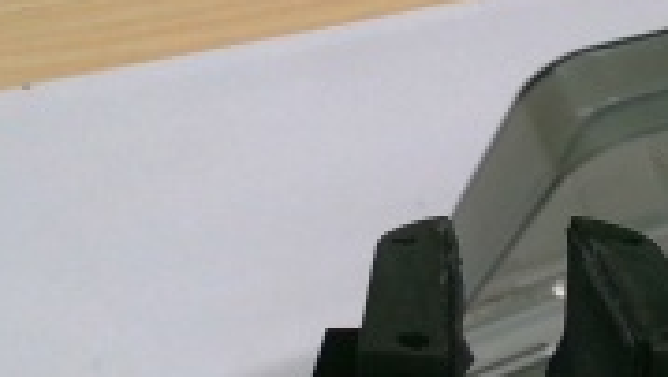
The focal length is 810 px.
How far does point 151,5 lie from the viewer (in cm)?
41.7

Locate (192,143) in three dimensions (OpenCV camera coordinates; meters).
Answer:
(-0.052, -0.016, 0.322)

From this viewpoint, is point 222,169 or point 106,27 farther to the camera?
point 106,27

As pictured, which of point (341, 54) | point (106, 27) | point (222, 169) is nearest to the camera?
point (222, 169)

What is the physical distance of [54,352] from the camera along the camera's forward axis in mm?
258

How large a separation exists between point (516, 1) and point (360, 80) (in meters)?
0.095

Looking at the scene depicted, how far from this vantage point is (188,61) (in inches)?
14.00

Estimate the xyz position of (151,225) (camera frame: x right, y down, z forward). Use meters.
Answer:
(-0.062, 0.014, 0.294)

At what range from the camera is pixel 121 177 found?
310mm

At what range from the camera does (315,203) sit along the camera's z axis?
30.1 cm

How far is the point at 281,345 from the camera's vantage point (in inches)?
10.19

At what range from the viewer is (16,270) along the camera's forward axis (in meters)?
0.280

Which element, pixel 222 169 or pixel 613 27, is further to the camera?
pixel 613 27

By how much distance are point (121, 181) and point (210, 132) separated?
0.128ft

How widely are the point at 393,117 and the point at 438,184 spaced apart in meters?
0.040

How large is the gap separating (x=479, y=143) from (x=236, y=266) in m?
0.109

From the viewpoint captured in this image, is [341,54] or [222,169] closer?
[222,169]

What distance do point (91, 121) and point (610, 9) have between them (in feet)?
0.777

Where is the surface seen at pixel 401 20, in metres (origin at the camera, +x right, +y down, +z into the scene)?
(0.032, -0.075, 0.377)

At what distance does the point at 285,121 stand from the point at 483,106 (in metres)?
0.081

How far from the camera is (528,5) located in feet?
1.268

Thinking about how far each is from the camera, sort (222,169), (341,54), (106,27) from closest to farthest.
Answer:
(222,169) → (341,54) → (106,27)

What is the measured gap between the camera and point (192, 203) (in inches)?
11.86
